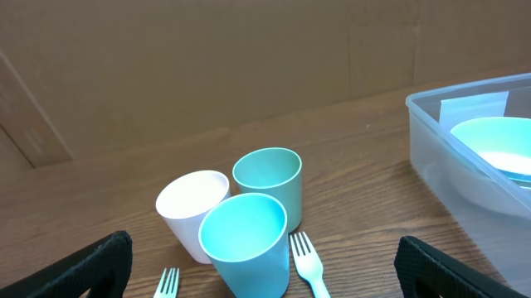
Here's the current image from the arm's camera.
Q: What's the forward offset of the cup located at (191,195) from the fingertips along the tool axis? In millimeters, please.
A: 178
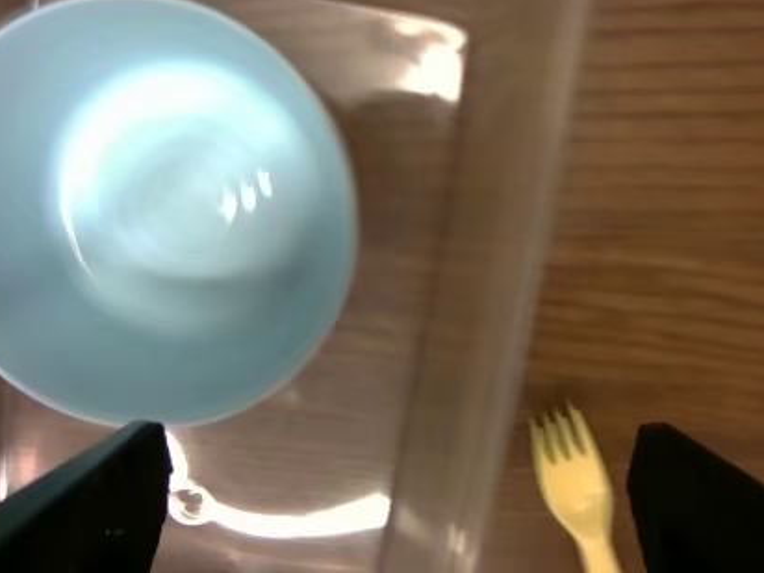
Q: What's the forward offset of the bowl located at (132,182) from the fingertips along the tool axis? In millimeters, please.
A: 125
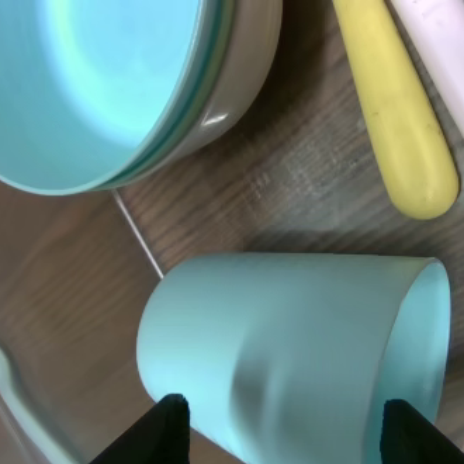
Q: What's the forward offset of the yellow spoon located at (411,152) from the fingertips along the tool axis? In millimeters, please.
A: 69
